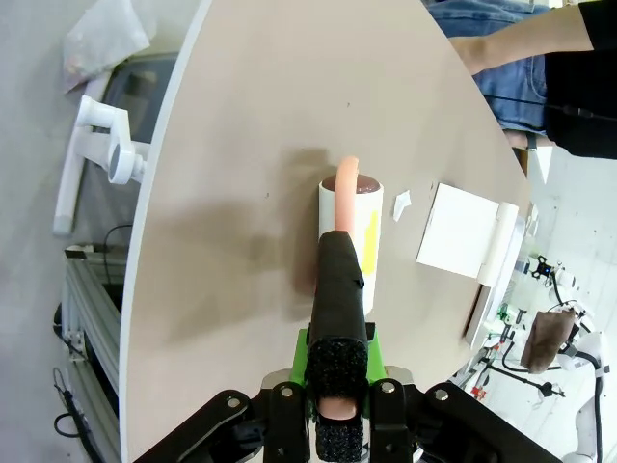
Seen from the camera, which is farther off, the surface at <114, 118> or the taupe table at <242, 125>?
the surface at <114, 118>
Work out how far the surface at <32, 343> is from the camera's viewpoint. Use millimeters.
747 millimeters
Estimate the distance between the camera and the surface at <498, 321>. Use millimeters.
1997 millimeters
